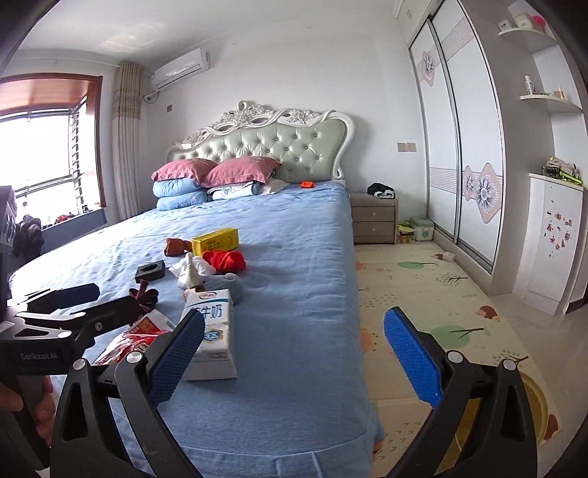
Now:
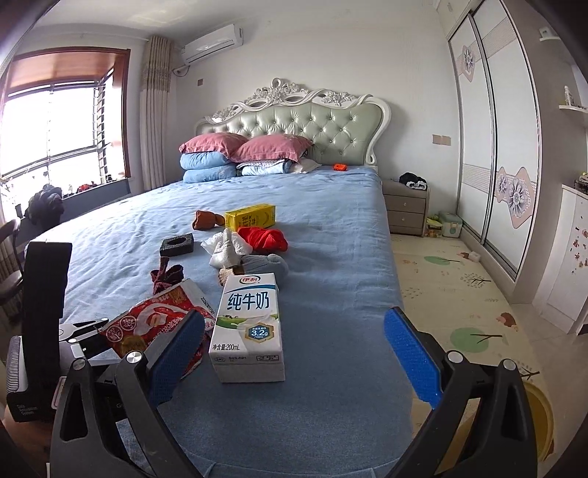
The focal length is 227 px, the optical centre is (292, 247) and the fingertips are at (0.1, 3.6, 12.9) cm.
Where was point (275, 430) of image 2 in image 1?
[226, 417]
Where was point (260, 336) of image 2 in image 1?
[211, 338]
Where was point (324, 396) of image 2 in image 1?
[269, 389]
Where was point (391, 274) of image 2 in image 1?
[343, 282]
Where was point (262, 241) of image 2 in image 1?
[223, 263]
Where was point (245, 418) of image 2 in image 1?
[203, 409]
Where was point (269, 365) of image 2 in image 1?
[218, 362]
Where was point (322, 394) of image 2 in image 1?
[267, 388]
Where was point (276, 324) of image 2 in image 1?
[225, 329]
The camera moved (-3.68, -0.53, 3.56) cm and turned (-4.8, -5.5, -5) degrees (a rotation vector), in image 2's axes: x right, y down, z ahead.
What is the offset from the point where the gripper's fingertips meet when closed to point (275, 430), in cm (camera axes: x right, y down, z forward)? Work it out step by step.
Match in image 1: (226, 417)
Lens distortion: large, but it mostly cancels out here
Without the rotation = (226, 417) rotated by (4.8, 5.5, 5) degrees = (239, 381)
Disparity in y = 381 - 430 = -49 px
Pixels from centre = 381 - 247 = 134 px
Depth = (focal length × move down - pixels from centre × move ahead) / disparity = (227 × (-0.53) - 134 × 3.56) / (-49) = (-120.31 - 477.04) / (-49) = -597.35 / (-49) = 12.2 cm
Right of the camera ≈ -1.3 cm
Down from the camera ≈ 13.0 cm
From the fingertips = (right, down, depth) - fingertips = (-1.3, 13.0, 12.2) - (0.1, 3.6, 12.9) = (-1.4, 9.4, -0.7) cm
Would closing now pinch that exact spot? no
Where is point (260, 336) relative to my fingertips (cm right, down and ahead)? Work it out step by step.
Match in image 1: (211, 338)
Lens distortion: too large to triangulate
Depth by eye ≈ 15.3 cm
Right of the camera ≈ -2.3 cm
Down from the camera ≈ 6.4 cm
From the fingertips = (right, down, depth) - fingertips = (-2.3, 6.4, 15.3) - (0.1, 3.6, 12.9) = (-2.4, 2.8, 2.4) cm
Would closing now pinch that exact spot? no
